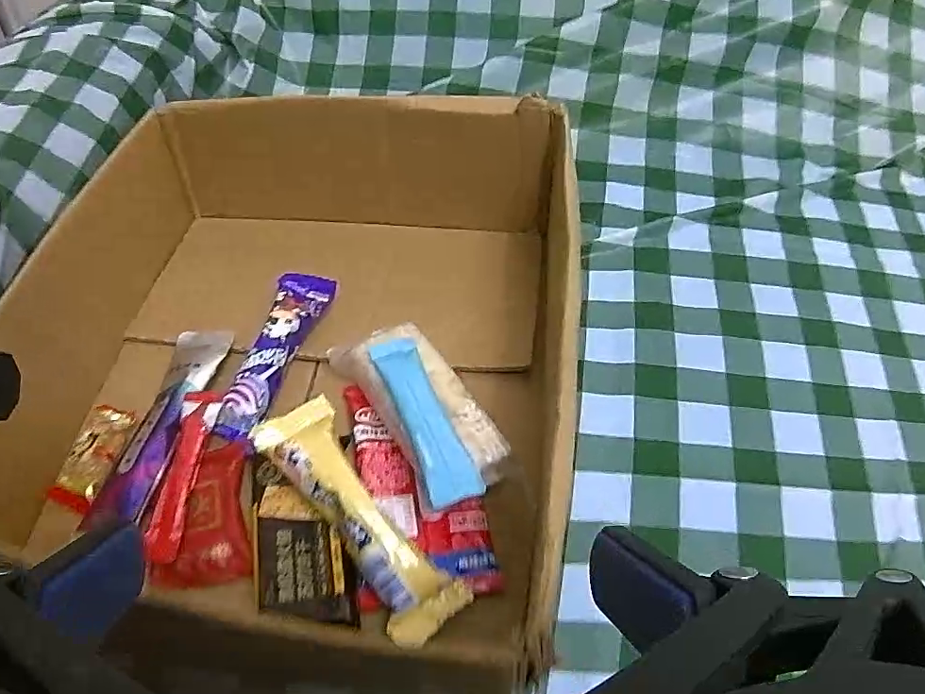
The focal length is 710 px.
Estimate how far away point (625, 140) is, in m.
0.551
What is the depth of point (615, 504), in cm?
34.9
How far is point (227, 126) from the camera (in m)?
0.458
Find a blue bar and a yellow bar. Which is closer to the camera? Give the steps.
Blue bar: at (428, 425), depth: about 31.6 cm
Yellow bar: at (357, 515), depth: about 28.7 cm
Comparison: 28.7 < 31.6
Closer: yellow bar
